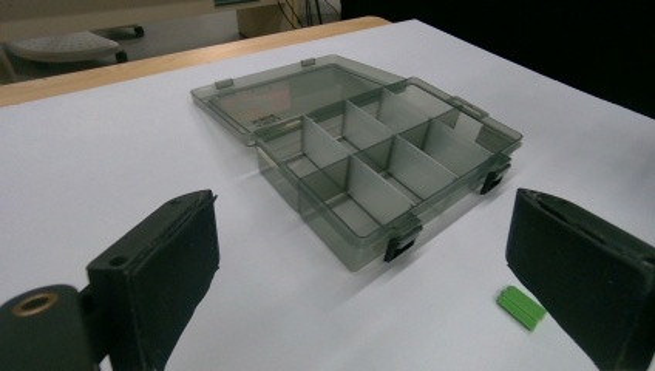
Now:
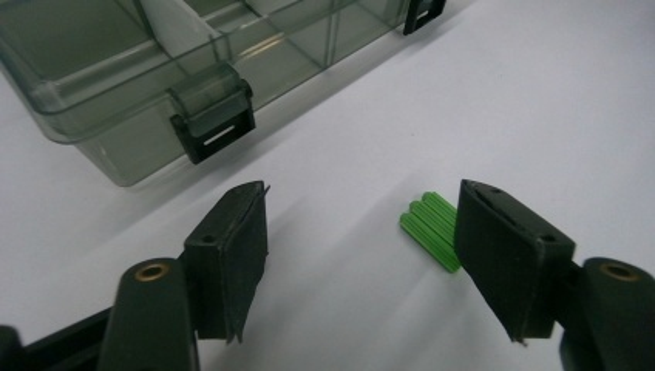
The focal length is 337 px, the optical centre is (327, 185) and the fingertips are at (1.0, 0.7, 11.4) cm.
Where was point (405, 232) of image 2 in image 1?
[500, 305]
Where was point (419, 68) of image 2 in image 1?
[492, 214]
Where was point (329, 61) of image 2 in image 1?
[442, 209]
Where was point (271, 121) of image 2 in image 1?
[418, 241]
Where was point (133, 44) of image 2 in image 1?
[335, 193]
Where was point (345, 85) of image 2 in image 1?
[452, 222]
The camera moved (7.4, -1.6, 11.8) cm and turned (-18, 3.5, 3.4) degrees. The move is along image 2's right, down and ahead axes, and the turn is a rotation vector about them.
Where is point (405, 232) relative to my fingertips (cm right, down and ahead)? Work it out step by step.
In image 1: (500, 305)
Lens distortion: small
Corrected for the turn = (500, 305) rotated by (18, -3.5, -3.4) degrees = (470, 184)
Disparity in x = 470 - 405 = 65 px
Pixels from centre = 470 - 327 = 143 px
Depth = (focal length * move right - pixels from centre * move ahead) / disparity = (337 * 7.4 - 143 * 11.8) / 65 = (2493.8 - 1687.4) / 65 = 806.4 / 65 = 12.4 cm
Right of the camera = (x - centre x) * depth / focal length = (405 - 327) * 12.4 / 337 = 2.9 cm
Down from the camera = (y - centre y) * depth / focal length = (232 - 185) * 12.4 / 337 = 1.7 cm
From the fingertips = (right, down, depth) - fingertips = (2.9, 1.7, 12.4) - (1.0, 0.7, 11.4) = (1.9, 1.0, 1.0) cm
Is that point where the fingertips would close? maybe
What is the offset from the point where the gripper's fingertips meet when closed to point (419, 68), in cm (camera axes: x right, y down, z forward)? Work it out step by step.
In image 1: (492, 214)
Lens distortion: small
Corrected for the turn = (492, 214) rotated by (18, -3.5, -3.4) degrees = (469, 98)
Disparity in x = 469 - 419 = 50 px
Pixels from centre = 469 - 327 = 142 px
Depth = (focal length * move right - pixels from centre * move ahead) / disparity = (337 * 7.4 - 142 * 11.8) / 50 = (2493.8 - 1675.6) / 50 = 818.2 / 50 = 16.4 cm
Right of the camera = (x - centre x) * depth / focal length = (419 - 327) * 16.4 / 337 = 4.5 cm
Down from the camera = (y - centre y) * depth / focal length = (68 - 185) * 16.4 / 337 = -5.7 cm
From the fingertips = (right, down, depth) - fingertips = (4.5, -5.7, 16.4) - (1.0, 0.7, 11.4) = (3.5, -6.4, 5.0) cm
Is that point where the fingertips would close? no
